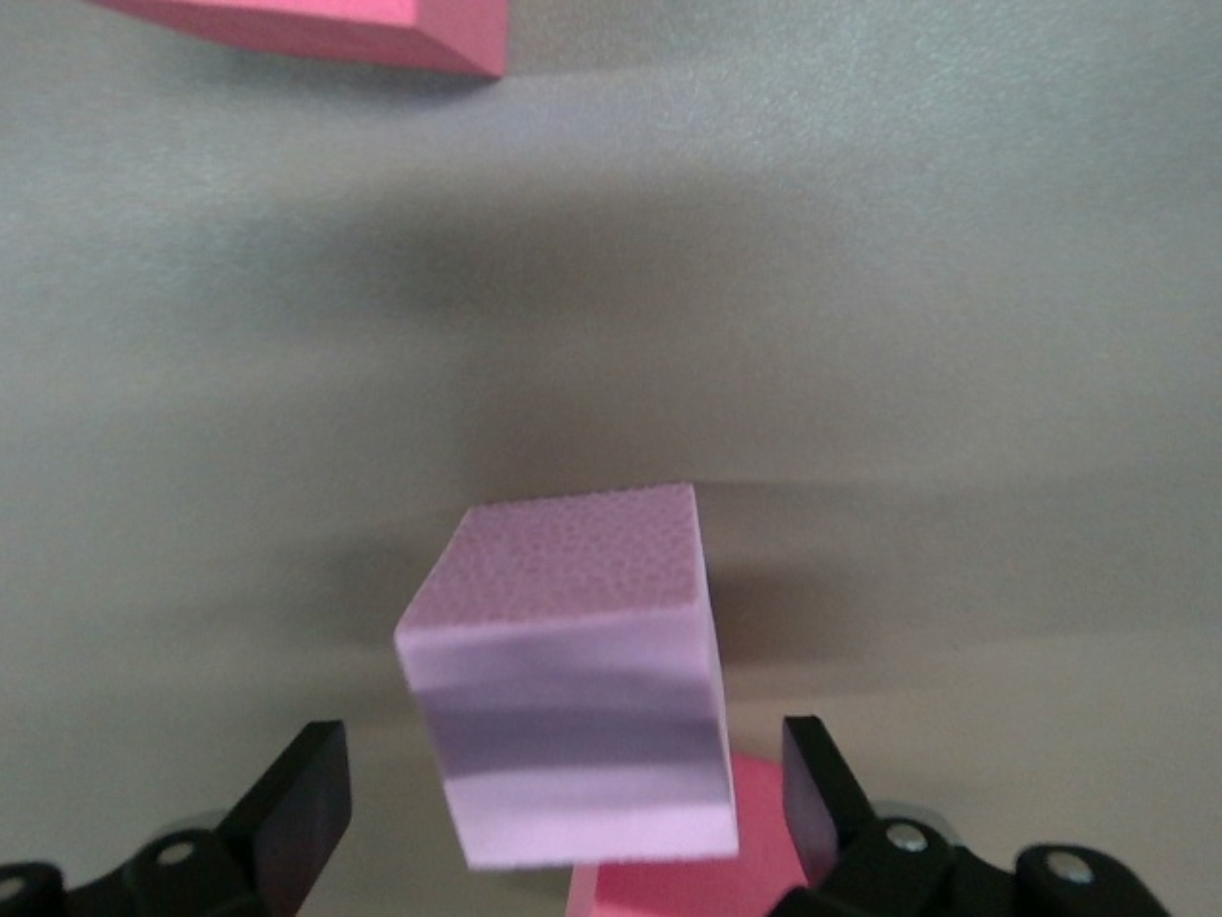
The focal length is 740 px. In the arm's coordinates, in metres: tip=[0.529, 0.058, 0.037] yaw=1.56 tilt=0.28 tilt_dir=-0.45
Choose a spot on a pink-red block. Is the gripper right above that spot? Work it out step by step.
Pink-red block: pixel (739, 887)
Going straight down, the gripper lands at: (567, 730)
Error right in the picture: about 0.041 m
Error up in the picture: about -0.048 m
Picture right, in the arm's axes = (cos(yaw), sin(yaw)) = (cos(1.56), sin(1.56)) = (0.011, 1.000)
Picture up, in the arm's axes = (-sin(yaw), cos(yaw)) = (-1.000, 0.011)
Move = error right * picture right + error up * picture up = 0.041 * (0.011, 1.000) + (-0.048) * (-1.000, 0.011) = (0.048, 0.040) m
Target = tip + move = (0.529, 0.058) + (0.048, 0.040) = (0.577, 0.098) m
Length of the move = sqrt(0.048^2 + 0.040^2) = 0.062 m
Lined up (within 0.02 m)? 0.062 >= 0.02, so no
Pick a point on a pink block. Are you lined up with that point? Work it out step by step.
Pink block: pixel (558, 640)
Going straight down, the gripper lands at: (567, 730)
Error right in the picture: about 0.003 m
Error up in the picture: about 0.037 m
Picture right, in the arm's axes = (cos(yaw), sin(yaw)) = (cos(1.56), sin(1.56)) = (0.011, 1.000)
Picture up, in the arm's axes = (-sin(yaw), cos(yaw)) = (-1.000, 0.011)
Move = error right * picture right + error up * picture up = 0.003 * (0.011, 1.000) + 0.037 * (-1.000, 0.011) = (-0.037, 0.003) m
Target = tip + move = (0.529, 0.058) + (-0.037, 0.003) = (0.492, 0.061) m
Length of the move = sqrt((-0.037)^2 + 0.003^2) = 0.037 m
Lined up (within 0.02 m)? 0.037 >= 0.02, so no
